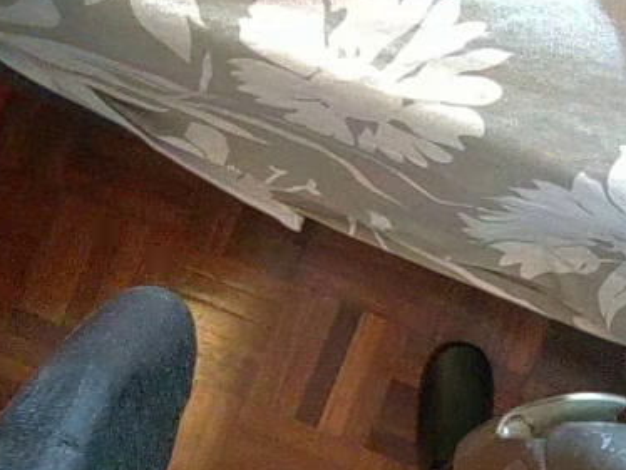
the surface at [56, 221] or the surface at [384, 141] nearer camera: the surface at [384, 141]
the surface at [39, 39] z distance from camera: 325 millimetres
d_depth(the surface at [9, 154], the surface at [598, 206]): 436 millimetres
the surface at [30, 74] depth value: 382 millimetres
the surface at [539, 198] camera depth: 289 millimetres
